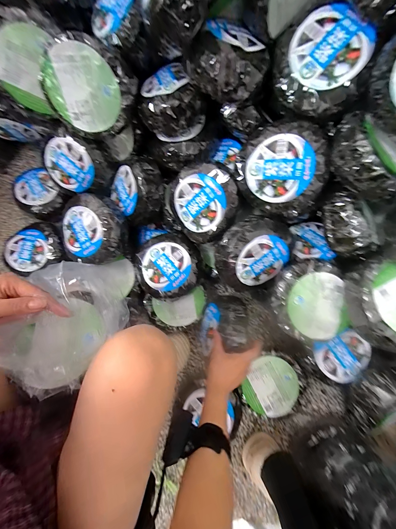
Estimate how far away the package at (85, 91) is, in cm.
48.0
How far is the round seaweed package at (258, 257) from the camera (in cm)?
54.1
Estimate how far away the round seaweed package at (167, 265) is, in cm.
59.4
